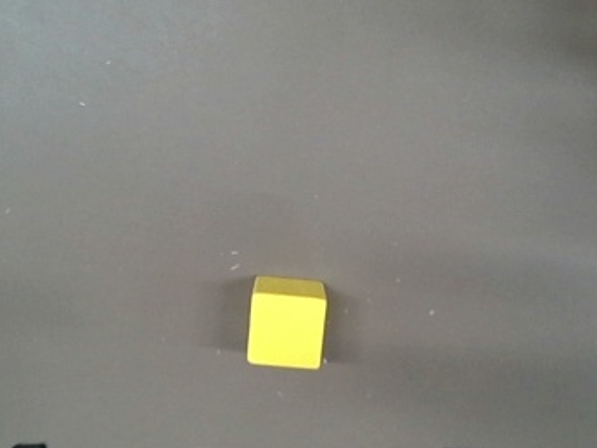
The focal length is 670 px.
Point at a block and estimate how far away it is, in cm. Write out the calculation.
Position in the image: (286, 305)
Edges: (283, 365), (291, 279)
Span in the image = √((291 - 283)² + (365 - 279)²) = 86 px
Physical span ≈ 6.0 cm
Depth = focal length · physical span / span in the image = 670 · 6.0 / 86 = 46.7 cm
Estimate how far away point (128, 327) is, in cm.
50.1
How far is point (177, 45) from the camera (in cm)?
46.6
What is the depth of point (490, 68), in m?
0.47
